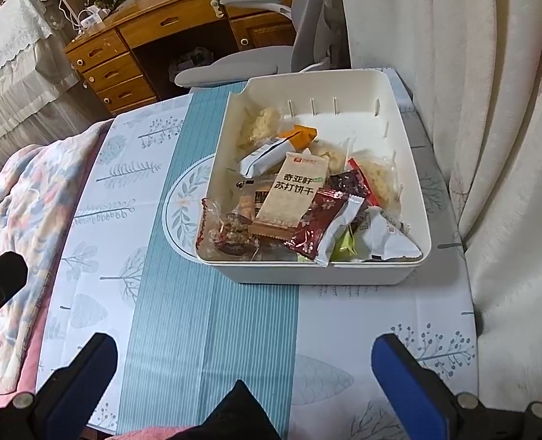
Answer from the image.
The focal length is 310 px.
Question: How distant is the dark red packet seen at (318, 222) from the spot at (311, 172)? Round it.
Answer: 0.09 m

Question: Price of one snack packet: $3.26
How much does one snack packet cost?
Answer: $3.26

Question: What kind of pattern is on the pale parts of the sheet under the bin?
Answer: It has a faint leaf pattern.

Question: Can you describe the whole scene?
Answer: A white bin full of assorted wrapped packets sits on a blue and pale patterned sheet. Behind it are a wooden desk with drawers and a grey chair, and a light curtain hangs on the right. Dark gripper fingers show at the lower edges of the photo.

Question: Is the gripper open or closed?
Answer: It is open.

